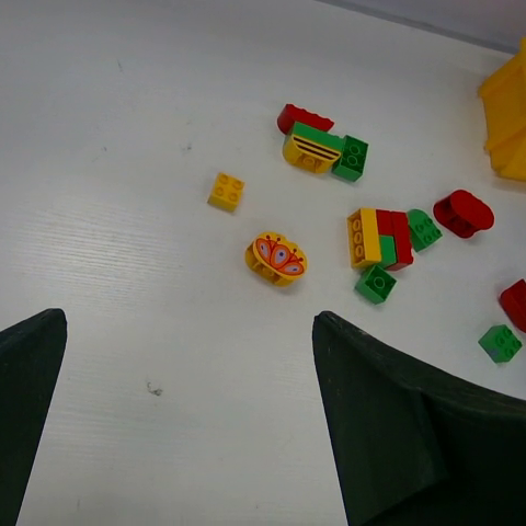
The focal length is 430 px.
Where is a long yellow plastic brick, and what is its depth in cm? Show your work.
Pixel: (363, 230)
Opposite edges: (361, 208), (367, 266)
Size in pixels = √((367 − 361)² + (266 − 208)²) = 58 px
True size ≈ 6.6 cm
Depth = focal length × true size ÷ size in pixels = 430 × 6.6 ÷ 58 = 48.9 cm
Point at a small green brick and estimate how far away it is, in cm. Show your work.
Pixel: (499, 342)
Opposite edges: (489, 355), (512, 332)
Size in pixels = √((512 − 489)² + (355 − 332)²) = 33 px
True size ≈ 3.8 cm
Depth = focal length × true size ÷ size in pixels = 430 × 3.8 ÷ 33 = 49.5 cm
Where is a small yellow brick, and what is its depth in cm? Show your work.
Pixel: (226, 192)
Opposite edges: (221, 207), (232, 176)
Size in pixels = √((232 − 221)² + (207 − 176)²) = 33 px
True size ≈ 3.6 cm
Depth = focal length × true size ÷ size in pixels = 430 × 3.6 ÷ 33 = 46.9 cm
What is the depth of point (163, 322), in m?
0.434
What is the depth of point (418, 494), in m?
0.075
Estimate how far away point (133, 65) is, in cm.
51.5
